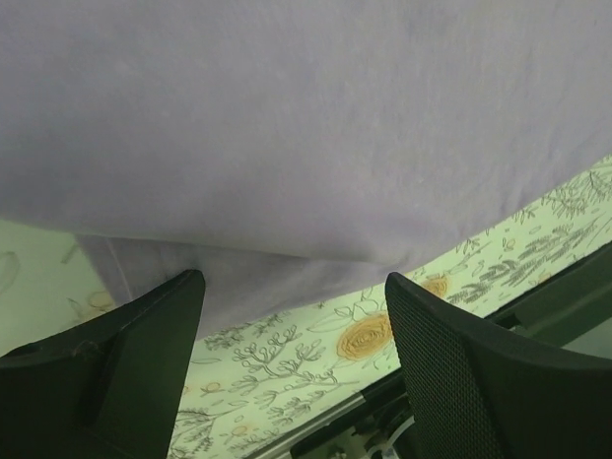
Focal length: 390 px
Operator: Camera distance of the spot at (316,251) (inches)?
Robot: 6.5
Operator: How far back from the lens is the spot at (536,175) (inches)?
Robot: 7.6
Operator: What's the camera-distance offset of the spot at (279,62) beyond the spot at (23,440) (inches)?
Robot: 2.3
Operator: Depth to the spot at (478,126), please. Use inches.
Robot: 6.3
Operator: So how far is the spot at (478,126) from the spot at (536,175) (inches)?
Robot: 2.3
